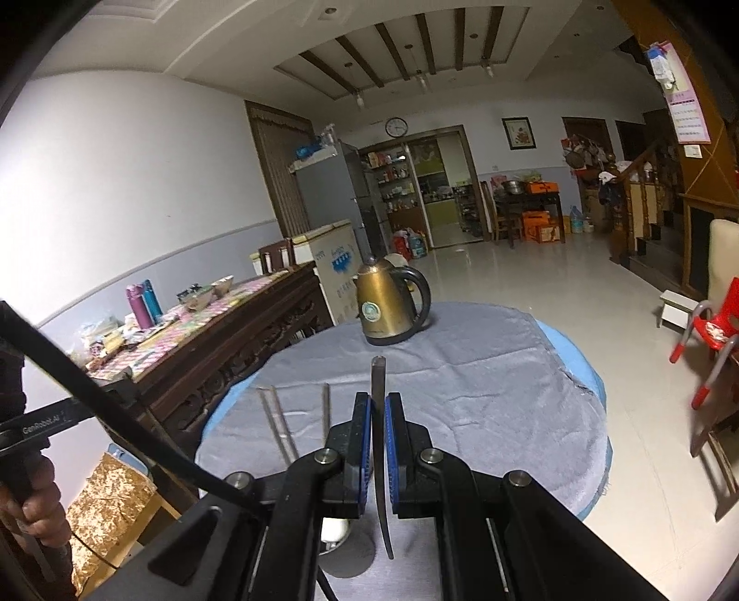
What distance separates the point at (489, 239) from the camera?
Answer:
4.31 meters
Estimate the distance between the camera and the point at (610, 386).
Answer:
0.99 meters
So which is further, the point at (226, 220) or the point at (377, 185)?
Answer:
the point at (377, 185)
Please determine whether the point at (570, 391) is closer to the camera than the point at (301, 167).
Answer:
yes
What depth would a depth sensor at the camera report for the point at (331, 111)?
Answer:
3.45 meters
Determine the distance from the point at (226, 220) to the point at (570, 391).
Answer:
2.38 meters
